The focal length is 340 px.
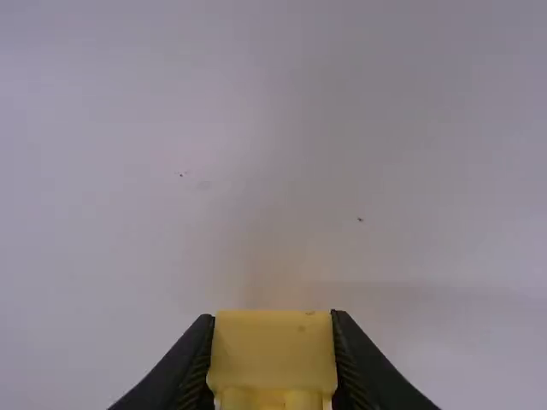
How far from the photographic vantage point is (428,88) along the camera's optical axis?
99mm

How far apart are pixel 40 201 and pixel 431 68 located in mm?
139

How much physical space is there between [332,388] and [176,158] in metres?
0.083

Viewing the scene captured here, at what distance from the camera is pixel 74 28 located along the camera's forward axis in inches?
4.02

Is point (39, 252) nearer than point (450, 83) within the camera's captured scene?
No

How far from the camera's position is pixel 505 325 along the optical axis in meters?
0.121

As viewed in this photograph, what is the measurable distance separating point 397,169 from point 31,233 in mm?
134

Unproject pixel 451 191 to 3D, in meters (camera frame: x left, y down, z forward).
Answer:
(-0.057, -0.006, 0.108)

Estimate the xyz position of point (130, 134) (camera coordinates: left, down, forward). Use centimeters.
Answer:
(4.8, -2.5, 11.1)

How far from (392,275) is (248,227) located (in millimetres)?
54

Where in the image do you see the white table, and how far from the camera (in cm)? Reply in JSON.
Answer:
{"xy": [170, 230], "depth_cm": 12.0}

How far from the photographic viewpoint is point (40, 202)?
121 millimetres

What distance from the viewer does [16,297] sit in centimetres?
13.5

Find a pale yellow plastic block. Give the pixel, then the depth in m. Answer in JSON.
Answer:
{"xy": [272, 351], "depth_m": 0.084}

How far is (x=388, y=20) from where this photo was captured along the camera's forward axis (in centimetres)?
9.5

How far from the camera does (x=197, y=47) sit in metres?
0.101

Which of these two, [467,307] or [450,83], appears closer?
[450,83]

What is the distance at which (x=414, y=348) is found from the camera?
0.417 feet
